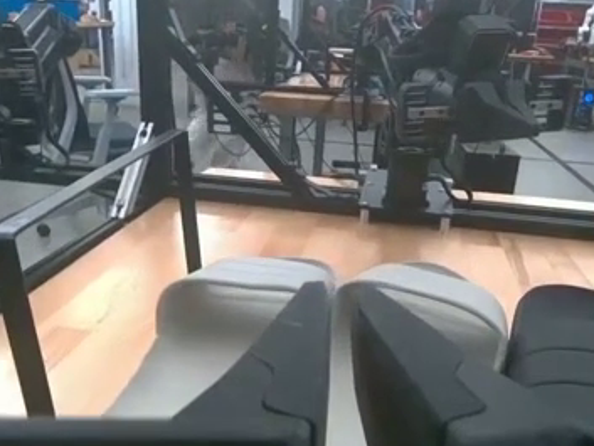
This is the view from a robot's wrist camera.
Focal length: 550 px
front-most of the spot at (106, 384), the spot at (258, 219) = The spot at (106, 384).
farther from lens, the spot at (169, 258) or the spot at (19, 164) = The spot at (19, 164).
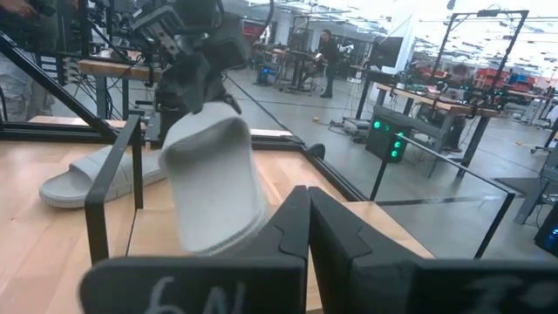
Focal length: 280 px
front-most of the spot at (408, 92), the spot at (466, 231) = The spot at (466, 231).
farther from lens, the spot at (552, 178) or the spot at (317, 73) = The spot at (317, 73).
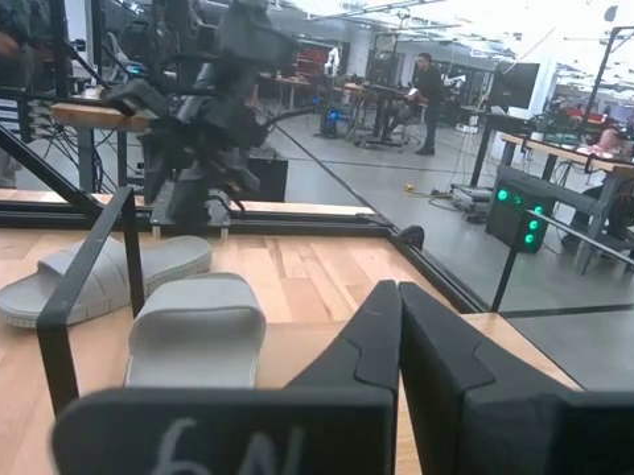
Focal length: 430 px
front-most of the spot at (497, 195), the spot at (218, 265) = The spot at (218, 265).
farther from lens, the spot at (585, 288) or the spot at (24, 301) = The spot at (585, 288).
